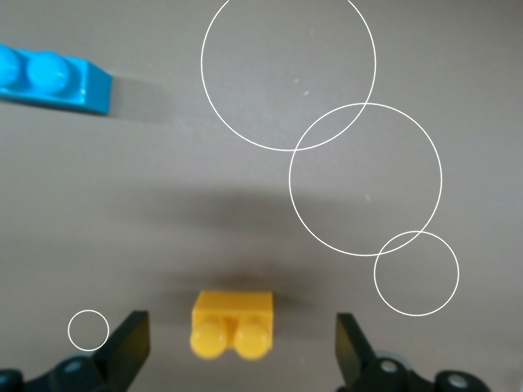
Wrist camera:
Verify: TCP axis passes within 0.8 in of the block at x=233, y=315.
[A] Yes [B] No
B
